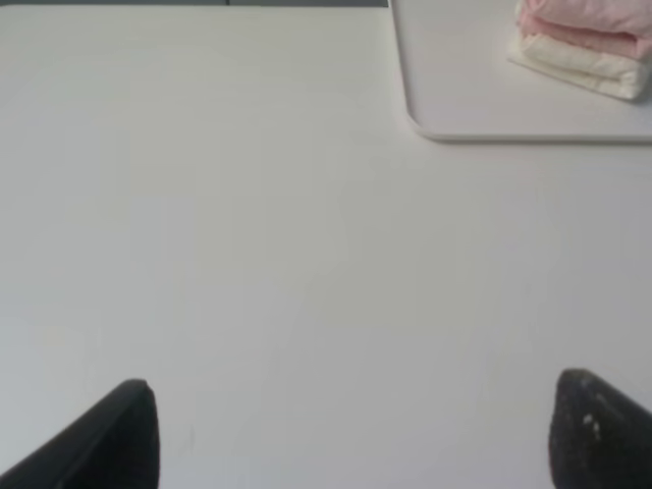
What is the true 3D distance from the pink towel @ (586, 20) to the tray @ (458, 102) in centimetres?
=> About 13.0 cm.
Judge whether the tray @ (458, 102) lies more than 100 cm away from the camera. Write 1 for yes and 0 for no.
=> 0
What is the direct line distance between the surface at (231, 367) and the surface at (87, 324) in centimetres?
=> About 10.2 cm.
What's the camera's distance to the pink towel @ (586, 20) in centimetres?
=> About 56.0 cm.
